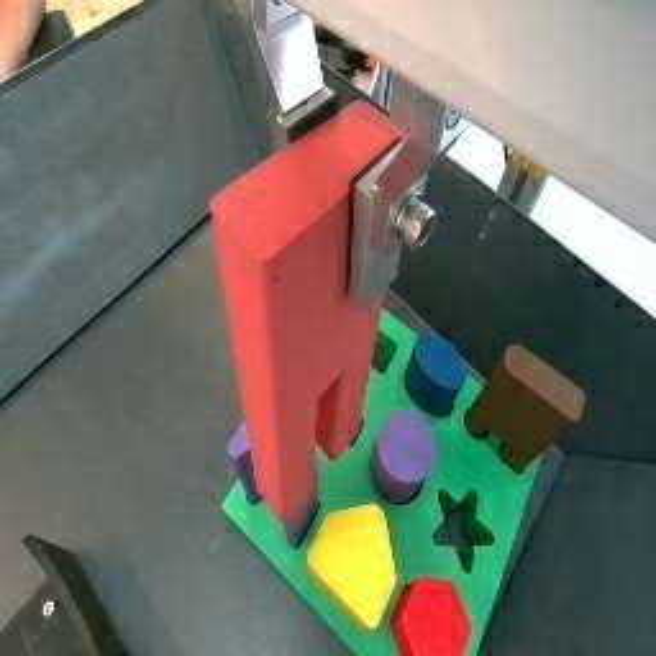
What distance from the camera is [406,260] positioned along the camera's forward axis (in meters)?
0.491

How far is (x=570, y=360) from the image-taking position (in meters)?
0.400

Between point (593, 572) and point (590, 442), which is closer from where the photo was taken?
point (593, 572)

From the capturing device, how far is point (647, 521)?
35.2cm

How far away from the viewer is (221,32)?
0.559 metres

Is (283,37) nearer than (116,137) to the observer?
Yes

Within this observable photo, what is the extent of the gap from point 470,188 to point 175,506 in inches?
15.42

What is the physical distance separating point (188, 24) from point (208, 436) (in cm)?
41.8

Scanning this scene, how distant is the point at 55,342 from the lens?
0.472 metres

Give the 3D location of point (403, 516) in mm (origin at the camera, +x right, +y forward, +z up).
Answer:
(77, 367, -130)

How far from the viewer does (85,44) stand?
0.480 metres

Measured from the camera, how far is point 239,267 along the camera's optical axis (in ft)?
0.375

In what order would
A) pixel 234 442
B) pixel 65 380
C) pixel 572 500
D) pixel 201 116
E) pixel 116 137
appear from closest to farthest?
pixel 234 442 < pixel 572 500 < pixel 65 380 < pixel 116 137 < pixel 201 116

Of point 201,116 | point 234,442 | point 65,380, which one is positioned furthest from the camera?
point 201,116

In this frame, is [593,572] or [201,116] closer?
[593,572]

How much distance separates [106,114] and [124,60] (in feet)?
0.192

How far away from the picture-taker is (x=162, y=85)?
528mm

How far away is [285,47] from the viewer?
119 millimetres

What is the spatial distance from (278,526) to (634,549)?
0.311 m

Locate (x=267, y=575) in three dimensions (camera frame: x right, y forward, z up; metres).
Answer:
(-0.052, 0.390, -0.182)

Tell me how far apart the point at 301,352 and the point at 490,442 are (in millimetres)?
319

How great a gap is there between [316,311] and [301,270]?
0.069 feet

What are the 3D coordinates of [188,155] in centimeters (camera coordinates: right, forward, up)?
(-18.1, 54.7, 17.9)
